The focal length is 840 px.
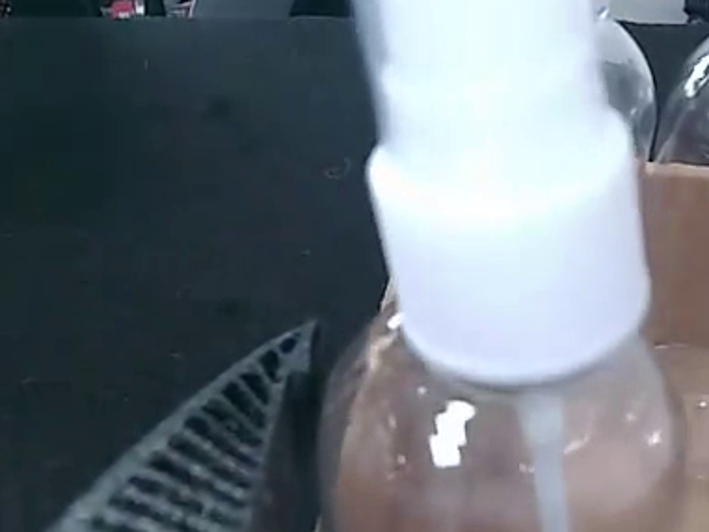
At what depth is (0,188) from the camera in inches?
10.28

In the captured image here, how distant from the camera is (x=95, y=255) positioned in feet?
0.784

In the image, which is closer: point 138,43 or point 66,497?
point 66,497

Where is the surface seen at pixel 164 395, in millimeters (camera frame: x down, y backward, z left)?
(30, -204, 44)

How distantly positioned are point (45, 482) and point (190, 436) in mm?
104

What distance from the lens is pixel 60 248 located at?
241 mm

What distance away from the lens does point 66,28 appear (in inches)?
12.62

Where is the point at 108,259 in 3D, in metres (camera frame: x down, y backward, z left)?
(-0.002, -0.237, 0.067)

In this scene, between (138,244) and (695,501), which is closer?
(695,501)

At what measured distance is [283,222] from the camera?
243mm

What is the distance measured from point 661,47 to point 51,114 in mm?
215

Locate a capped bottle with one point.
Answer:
(486, 250)

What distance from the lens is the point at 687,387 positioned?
0.605 feet

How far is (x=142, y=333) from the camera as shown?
0.218m

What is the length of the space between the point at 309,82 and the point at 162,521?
0.216 metres

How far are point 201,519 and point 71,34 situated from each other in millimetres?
265

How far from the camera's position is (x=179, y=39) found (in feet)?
1.024

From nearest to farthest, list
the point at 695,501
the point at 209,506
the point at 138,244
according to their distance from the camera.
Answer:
the point at 209,506 → the point at 695,501 → the point at 138,244
